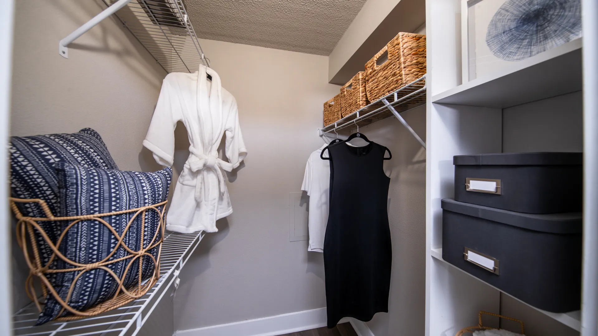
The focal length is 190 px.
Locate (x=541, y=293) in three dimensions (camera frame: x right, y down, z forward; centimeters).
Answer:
(49, 25, 38)

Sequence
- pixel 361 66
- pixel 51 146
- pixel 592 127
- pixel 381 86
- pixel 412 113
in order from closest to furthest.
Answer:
pixel 592 127 < pixel 51 146 < pixel 381 86 < pixel 412 113 < pixel 361 66

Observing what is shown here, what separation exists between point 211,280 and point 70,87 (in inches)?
59.3

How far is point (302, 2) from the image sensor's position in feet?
3.78

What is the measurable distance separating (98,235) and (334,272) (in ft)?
3.74

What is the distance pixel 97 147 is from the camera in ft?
1.88

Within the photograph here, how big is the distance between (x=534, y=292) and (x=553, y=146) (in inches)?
18.6

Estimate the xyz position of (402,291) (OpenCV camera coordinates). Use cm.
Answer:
(65, 78, 119)

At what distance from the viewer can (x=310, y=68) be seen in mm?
1729

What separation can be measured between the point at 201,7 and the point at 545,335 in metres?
2.19

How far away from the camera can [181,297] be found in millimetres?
1507

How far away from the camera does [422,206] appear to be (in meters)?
1.05

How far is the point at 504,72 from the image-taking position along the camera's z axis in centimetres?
44

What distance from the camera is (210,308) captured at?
5.04 ft

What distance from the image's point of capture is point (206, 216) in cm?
104

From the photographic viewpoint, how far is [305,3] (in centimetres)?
116

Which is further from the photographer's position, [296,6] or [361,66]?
[361,66]

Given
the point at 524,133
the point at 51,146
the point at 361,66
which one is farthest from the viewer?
the point at 361,66

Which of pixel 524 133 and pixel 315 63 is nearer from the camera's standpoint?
pixel 524 133

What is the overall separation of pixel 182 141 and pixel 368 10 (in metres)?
1.56

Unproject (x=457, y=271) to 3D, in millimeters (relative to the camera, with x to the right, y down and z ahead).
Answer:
(542, 356, 646)

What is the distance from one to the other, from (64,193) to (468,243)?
1.00 metres

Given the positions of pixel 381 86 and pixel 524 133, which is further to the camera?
pixel 381 86
